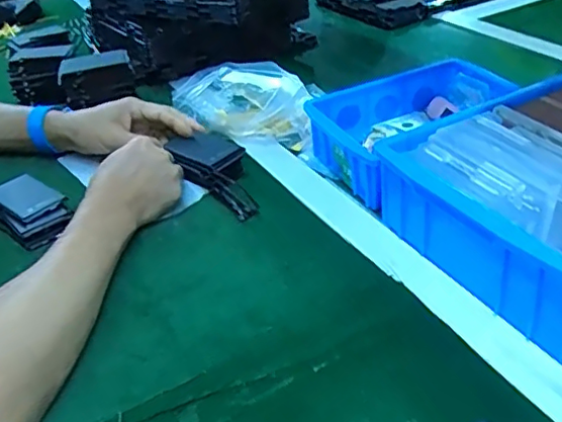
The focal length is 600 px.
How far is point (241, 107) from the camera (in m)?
0.664
